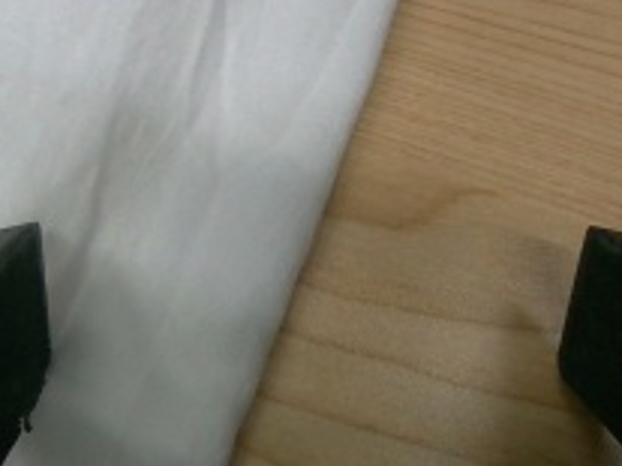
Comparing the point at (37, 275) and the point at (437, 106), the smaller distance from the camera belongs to the point at (37, 275).
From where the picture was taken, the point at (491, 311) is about twelve centimetres away.
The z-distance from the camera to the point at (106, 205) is twelve centimetres.
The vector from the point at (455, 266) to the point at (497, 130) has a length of three centimetres.
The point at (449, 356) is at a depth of eleven centimetres.
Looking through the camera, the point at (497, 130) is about thirteen centimetres away.
